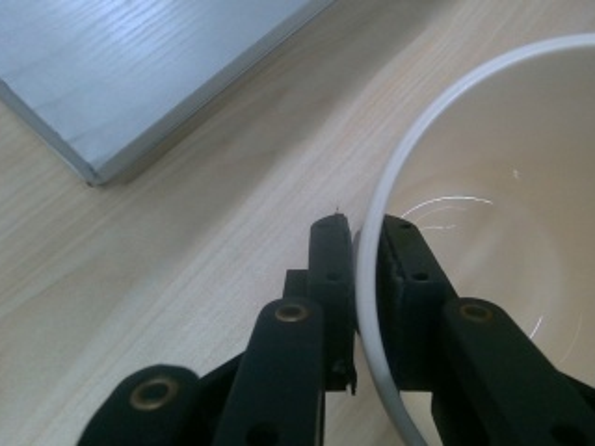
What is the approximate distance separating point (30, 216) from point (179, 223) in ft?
0.212

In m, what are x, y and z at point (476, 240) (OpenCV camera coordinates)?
(0.075, 0.007, 0.165)

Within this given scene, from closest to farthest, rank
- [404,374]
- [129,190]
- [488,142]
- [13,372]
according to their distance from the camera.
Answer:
[404,374]
[488,142]
[13,372]
[129,190]

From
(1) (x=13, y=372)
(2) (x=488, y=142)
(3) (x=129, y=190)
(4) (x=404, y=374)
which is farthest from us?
(3) (x=129, y=190)

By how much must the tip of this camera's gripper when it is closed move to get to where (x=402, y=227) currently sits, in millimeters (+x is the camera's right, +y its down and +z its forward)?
(9, -6, -17)

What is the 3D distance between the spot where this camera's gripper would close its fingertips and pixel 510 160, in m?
0.078

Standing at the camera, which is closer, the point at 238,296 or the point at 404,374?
the point at 404,374

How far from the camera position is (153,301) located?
16.6 cm

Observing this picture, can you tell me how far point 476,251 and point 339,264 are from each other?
0.343 feet

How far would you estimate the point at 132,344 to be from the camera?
160 millimetres

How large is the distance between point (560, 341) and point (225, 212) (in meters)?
0.148

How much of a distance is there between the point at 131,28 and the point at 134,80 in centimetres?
3.2

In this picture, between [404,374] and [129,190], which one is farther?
[129,190]

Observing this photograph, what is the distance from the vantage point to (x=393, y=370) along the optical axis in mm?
79

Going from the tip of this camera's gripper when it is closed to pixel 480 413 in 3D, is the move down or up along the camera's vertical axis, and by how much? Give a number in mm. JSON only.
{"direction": "down", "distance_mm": 19}

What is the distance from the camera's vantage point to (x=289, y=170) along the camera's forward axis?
18.6cm

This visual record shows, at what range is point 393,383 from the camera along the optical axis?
0.075 meters

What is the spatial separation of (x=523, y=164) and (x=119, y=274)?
16.6 centimetres

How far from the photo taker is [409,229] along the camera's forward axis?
9.4 cm

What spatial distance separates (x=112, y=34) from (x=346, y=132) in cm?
12.2

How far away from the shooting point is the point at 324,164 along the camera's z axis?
187 millimetres

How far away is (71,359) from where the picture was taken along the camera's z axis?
159mm

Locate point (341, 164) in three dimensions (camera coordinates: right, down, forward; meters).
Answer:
(0.021, -0.027, 0.187)

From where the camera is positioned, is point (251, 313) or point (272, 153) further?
point (272, 153)

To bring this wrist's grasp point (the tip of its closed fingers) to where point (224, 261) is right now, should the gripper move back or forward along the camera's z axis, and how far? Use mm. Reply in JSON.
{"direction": "forward", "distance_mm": 59}

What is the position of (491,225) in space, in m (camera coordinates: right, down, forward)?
(0.082, 0.001, 0.165)

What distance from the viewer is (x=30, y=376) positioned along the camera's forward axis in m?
0.157
